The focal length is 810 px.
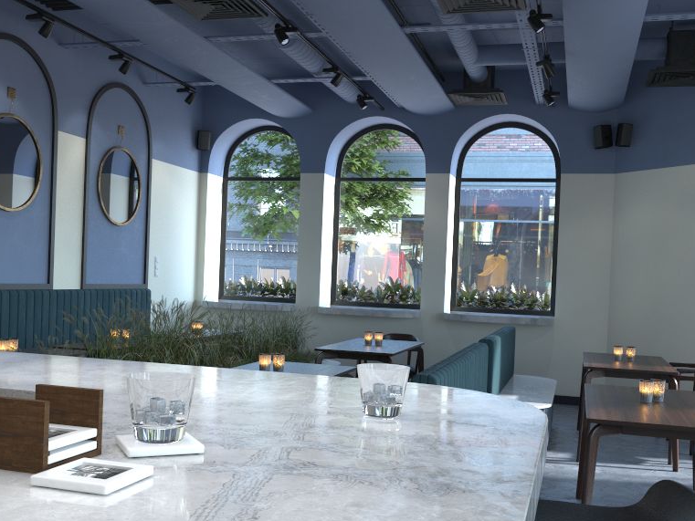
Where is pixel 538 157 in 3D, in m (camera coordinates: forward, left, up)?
(10.04, -2.35, 1.27)

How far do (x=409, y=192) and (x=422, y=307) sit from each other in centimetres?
157

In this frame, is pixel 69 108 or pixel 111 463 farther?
pixel 69 108

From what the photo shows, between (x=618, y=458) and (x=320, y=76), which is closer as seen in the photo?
(x=618, y=458)

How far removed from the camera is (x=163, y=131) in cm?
977

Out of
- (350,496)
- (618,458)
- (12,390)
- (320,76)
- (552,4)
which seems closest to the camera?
(350,496)

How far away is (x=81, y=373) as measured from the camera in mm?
2137

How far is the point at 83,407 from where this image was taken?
1219 millimetres

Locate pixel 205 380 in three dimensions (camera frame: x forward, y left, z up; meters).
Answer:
(2.11, 0.37, -0.31)

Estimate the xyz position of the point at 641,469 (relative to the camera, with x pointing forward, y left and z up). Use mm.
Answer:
(6156, -2248, -1600)

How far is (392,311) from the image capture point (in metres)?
9.67

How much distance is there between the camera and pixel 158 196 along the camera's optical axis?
9695 millimetres

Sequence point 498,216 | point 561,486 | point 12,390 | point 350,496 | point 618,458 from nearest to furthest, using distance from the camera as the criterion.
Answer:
point 350,496 < point 12,390 < point 561,486 < point 618,458 < point 498,216

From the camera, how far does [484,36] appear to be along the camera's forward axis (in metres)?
8.42

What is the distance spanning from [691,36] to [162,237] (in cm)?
613

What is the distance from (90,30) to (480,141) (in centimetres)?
478

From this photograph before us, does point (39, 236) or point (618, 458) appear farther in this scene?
point (39, 236)

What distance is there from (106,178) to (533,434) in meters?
7.74

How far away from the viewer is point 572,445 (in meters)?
6.96

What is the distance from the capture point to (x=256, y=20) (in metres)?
7.10

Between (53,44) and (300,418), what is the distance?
7092 mm

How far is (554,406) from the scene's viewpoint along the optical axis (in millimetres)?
9190

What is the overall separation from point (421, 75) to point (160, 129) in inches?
132
